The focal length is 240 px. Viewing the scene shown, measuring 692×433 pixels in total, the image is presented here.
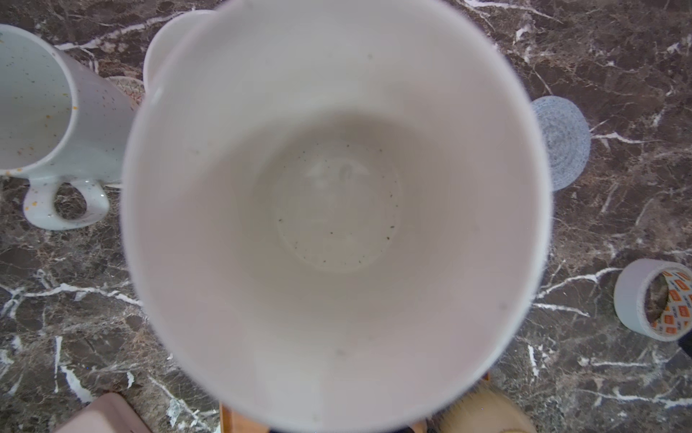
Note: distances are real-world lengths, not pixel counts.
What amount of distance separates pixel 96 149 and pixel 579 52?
524 millimetres

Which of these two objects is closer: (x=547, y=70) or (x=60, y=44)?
(x=60, y=44)

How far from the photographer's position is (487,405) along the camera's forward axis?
0.735ft

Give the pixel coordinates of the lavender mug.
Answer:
(337,210)

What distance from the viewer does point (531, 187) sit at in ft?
0.156

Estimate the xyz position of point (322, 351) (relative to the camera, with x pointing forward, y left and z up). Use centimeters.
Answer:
(7.5, 0.4, -3.9)

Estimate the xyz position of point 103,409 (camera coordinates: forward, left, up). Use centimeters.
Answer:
(23.5, 22.8, -17.7)

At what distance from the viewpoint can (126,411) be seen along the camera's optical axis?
25.2 cm

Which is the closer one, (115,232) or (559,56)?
(115,232)

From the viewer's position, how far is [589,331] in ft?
1.033

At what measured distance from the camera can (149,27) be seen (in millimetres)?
258

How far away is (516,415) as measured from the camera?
218mm

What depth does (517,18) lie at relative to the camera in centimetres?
29.7

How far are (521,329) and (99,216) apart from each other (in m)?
0.467

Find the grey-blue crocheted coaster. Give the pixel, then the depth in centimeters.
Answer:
(561,143), 29.8 centimeters

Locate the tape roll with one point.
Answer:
[651, 300]

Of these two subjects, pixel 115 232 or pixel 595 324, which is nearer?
pixel 115 232

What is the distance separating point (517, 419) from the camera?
216 mm

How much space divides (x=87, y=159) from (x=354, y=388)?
239 mm

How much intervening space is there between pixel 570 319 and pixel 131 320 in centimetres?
52.5
